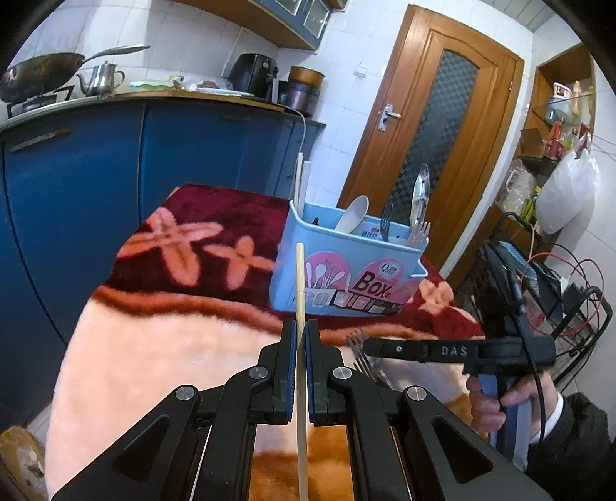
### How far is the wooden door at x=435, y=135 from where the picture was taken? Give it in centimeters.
Somewhere near 111 cm.

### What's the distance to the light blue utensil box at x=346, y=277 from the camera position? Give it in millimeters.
Somewhere near 243 mm.

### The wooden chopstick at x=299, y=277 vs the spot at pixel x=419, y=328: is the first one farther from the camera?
no

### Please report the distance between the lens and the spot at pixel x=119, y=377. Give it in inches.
Looks like 5 in.

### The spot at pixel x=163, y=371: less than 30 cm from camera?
yes

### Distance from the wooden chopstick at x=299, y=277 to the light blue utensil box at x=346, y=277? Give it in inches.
Estimated: 4 in.

